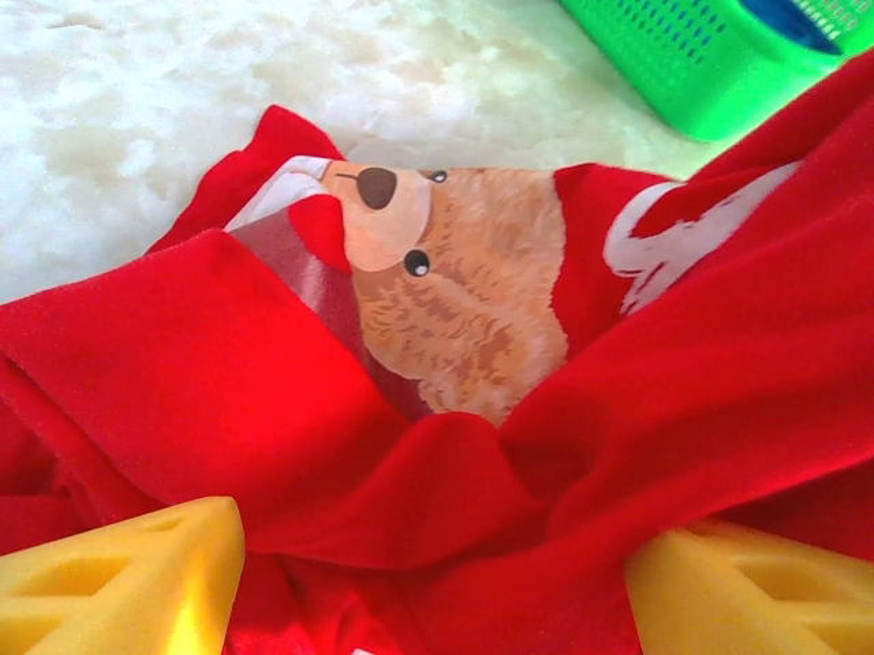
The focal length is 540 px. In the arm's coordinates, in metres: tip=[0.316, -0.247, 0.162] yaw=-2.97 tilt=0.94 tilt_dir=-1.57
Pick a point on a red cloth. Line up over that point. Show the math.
Red cloth: pixel (171, 378)
Where the gripper would land: (395, 547)
Error right in the image ≈ -0.059 m
Error up in the image ≈ 0.040 m
Image right, in the arm's axes = (cos(yaw), sin(yaw)) = (cos(-2.97), sin(-2.97)) = (-0.985, -0.171)
Image up, in the arm's axes = (-sin(yaw), cos(yaw)) = (0.171, -0.985)
Move = error right × image right + error up × image up = -0.059 × (-0.985, -0.171) + 0.040 × (0.171, -0.985) = (0.065, -0.029) m
New position = tip + move = (0.316, -0.247) + (0.065, -0.029) = (0.381, -0.276) m
Distance to move = √(0.065² + (-0.029)²) = 0.071 m
Lined up to begin with (within 0.02 m)? 0.071 ≥ 0.02, so no
